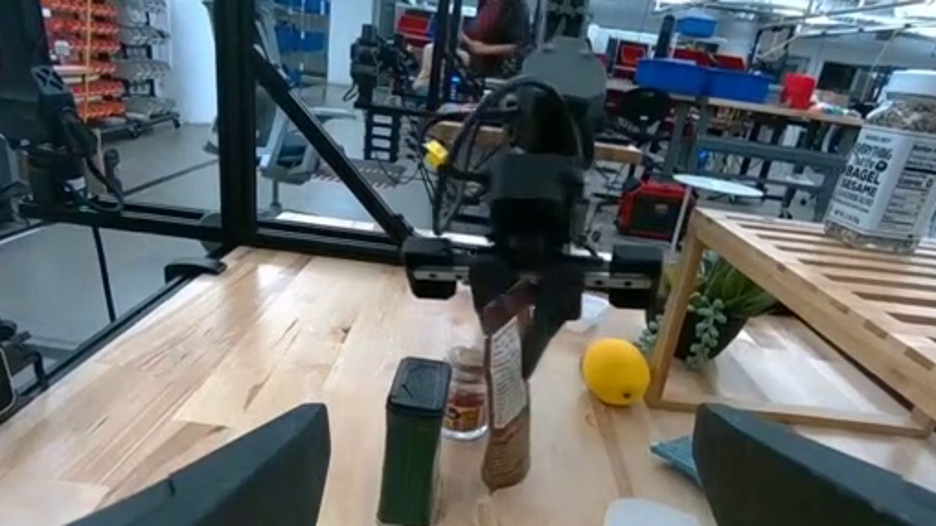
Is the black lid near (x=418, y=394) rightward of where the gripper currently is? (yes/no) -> no
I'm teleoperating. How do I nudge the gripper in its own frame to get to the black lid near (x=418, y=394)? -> left by 3 centimetres, down by 9 centimetres and forward by 19 centimetres
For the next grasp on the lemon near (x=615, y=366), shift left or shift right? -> right
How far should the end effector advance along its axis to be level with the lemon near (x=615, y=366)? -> 34 centimetres
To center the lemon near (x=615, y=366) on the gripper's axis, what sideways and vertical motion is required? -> right by 12 centimetres and down by 14 centimetres
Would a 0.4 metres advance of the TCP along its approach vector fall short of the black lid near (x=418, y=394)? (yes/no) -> no
